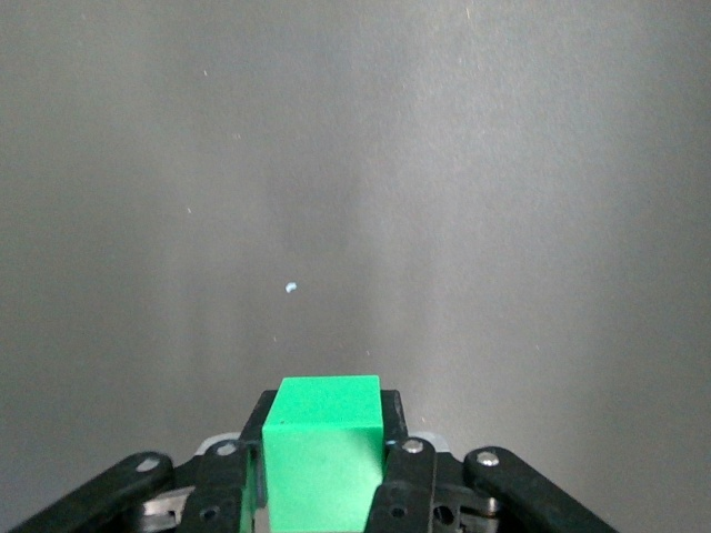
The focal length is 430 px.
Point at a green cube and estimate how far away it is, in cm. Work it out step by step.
Pixel: (322, 432)
Edge pixels: (265, 455), (384, 453)
Span in the image = √((384 - 265)² + (455 - 453)²) = 119 px
Physical span ≈ 3.4 cm
Depth = focal length · physical span / span in the image = 430 · 3.4 / 119 = 12.3 cm
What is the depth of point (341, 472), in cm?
12.4
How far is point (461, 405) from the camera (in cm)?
26.2
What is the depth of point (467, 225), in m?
0.244
